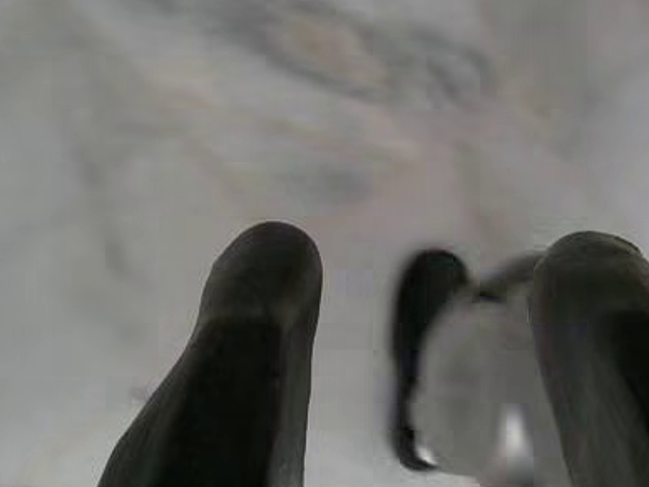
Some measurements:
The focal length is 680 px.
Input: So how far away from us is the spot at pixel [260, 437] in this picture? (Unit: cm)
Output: Approximately 6.1 centimeters.
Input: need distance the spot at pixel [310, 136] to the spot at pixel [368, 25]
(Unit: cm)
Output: About 11.5 centimeters apart.
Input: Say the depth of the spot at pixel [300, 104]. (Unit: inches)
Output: Maybe 24.7 inches.
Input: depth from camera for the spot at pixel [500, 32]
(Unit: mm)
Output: I'd say 618 millimeters.
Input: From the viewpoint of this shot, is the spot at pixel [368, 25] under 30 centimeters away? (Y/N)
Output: N
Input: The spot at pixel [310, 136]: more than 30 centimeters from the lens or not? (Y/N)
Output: Y
